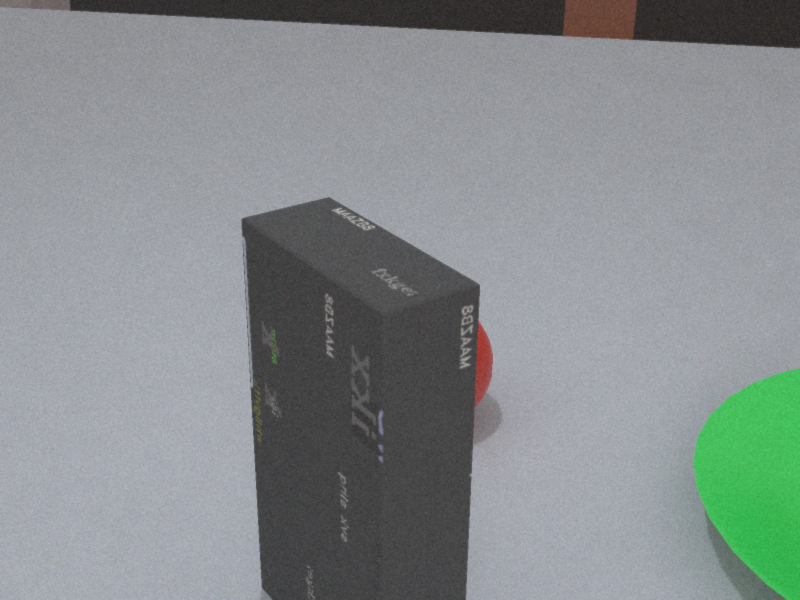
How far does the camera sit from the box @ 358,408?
Approximately 14.9 in
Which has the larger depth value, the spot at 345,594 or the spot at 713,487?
The spot at 713,487
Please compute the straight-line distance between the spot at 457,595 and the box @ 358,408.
Approximately 3.6 in
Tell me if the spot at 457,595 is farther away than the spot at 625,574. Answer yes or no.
No
